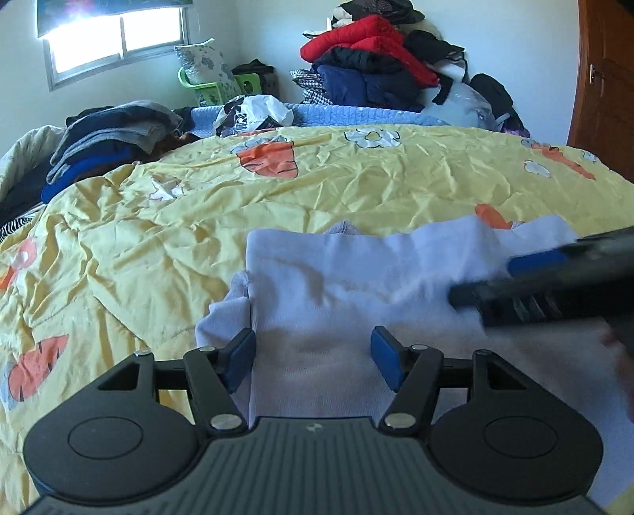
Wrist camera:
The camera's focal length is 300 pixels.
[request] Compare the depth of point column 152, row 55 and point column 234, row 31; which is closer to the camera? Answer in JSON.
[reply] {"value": "point column 152, row 55"}
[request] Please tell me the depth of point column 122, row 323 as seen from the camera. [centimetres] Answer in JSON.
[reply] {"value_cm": 18.0}
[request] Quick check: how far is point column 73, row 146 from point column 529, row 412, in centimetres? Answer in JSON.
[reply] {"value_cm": 66.1}
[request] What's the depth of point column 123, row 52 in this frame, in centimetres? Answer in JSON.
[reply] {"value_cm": 125.2}
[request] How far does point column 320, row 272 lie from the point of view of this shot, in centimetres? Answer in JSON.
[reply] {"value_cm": 19.5}
